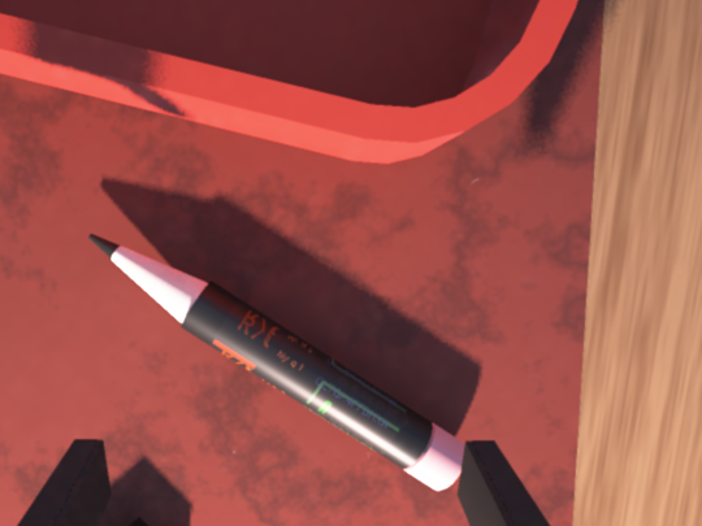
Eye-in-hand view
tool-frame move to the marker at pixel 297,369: 4 mm to the right, 7 mm up and 37 mm forward
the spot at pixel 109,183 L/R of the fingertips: left
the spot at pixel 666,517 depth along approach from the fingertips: 34 mm
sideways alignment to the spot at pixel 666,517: 127 mm to the right
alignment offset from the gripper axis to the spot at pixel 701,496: 137 mm to the right and 40 mm down
